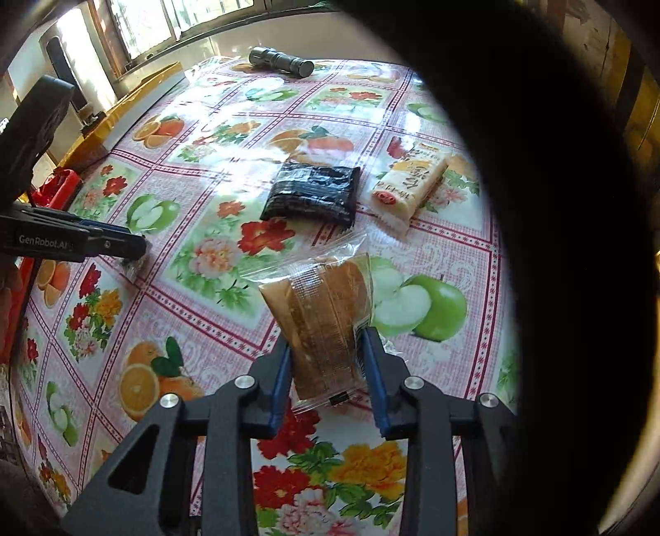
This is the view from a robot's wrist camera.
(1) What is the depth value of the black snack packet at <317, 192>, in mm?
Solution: approximately 168 millimetres
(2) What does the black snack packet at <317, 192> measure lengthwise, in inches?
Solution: approximately 2.4 inches
